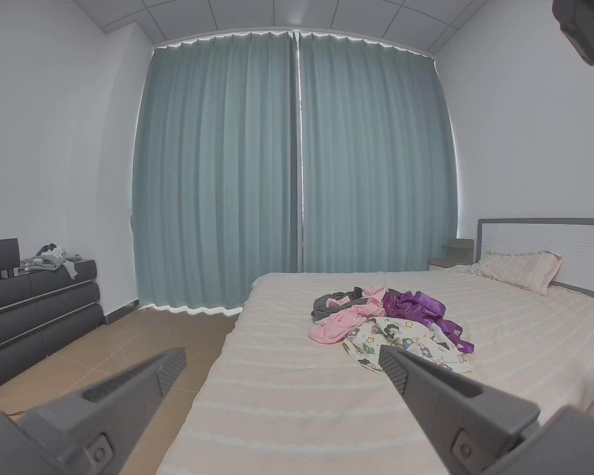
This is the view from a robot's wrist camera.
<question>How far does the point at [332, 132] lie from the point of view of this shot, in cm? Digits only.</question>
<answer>173.3</answer>
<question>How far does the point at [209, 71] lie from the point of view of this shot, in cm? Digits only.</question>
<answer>160.5</answer>
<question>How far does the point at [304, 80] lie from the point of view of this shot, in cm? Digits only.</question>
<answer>168.6</answer>
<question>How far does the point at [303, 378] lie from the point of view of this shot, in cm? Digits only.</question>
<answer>39.6</answer>
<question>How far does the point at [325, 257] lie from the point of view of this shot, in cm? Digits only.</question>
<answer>177.2</answer>
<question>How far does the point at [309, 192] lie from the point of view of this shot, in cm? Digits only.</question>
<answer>173.6</answer>
